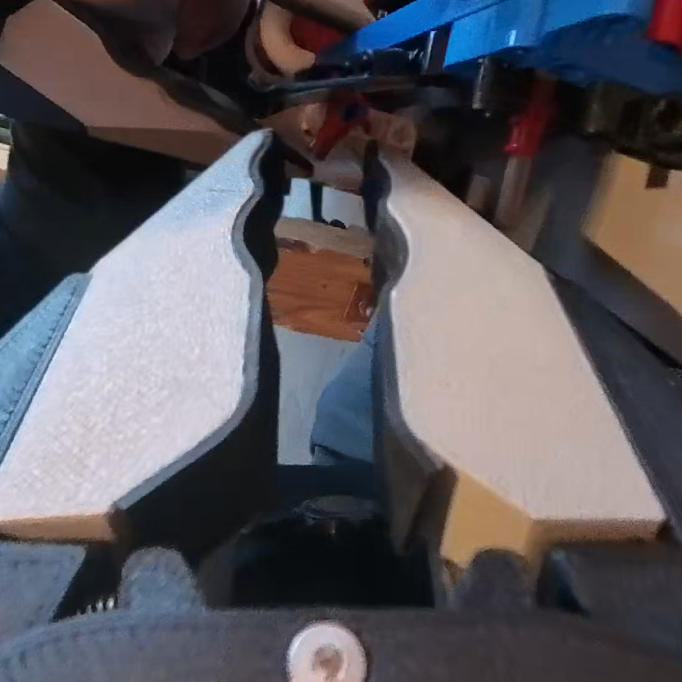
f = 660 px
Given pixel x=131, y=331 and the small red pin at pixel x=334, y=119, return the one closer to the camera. Pixel x=131, y=331
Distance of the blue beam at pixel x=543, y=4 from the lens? 8.6 cm
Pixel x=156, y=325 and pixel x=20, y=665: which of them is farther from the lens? Pixel x=156, y=325
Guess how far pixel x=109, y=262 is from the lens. 9.6 cm
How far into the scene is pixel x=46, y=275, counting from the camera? 37.9 cm
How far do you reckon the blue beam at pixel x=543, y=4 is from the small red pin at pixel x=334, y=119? 6.7 cm
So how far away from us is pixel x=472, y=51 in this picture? 10.1 cm
